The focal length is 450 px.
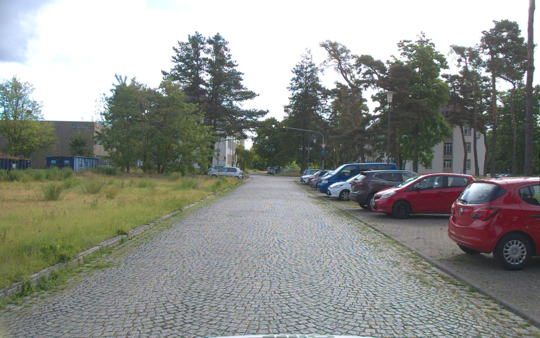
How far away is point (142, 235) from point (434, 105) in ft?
184

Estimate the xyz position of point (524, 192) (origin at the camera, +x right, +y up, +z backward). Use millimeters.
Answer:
(4728, -471, -8579)

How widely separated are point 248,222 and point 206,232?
220 centimetres

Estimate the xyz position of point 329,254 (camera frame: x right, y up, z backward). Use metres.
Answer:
(1.01, -1.54, -8.34)

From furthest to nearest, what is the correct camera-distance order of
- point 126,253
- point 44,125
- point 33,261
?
1. point 44,125
2. point 126,253
3. point 33,261

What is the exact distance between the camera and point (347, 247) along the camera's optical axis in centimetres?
932

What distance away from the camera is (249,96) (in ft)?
240

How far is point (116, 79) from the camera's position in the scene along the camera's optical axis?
49330 mm

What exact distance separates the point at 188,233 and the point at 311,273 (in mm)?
4966

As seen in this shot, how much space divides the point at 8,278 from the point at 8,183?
26.3m

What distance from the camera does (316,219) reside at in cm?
1458

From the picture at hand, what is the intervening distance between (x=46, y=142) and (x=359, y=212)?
7071 cm

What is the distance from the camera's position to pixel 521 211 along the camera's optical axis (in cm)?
760

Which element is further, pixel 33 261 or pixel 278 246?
pixel 278 246

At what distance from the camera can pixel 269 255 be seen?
8.06 metres

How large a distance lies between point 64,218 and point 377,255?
8131mm

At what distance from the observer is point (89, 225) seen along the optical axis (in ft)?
34.3

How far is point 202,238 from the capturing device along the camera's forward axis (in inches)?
403

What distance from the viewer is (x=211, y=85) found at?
67370 millimetres

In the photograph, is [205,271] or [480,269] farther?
[480,269]

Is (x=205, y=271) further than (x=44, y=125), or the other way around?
(x=44, y=125)

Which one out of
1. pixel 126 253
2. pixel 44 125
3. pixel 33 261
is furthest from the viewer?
pixel 44 125

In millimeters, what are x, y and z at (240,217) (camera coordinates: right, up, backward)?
(-1128, -1595, -15019)
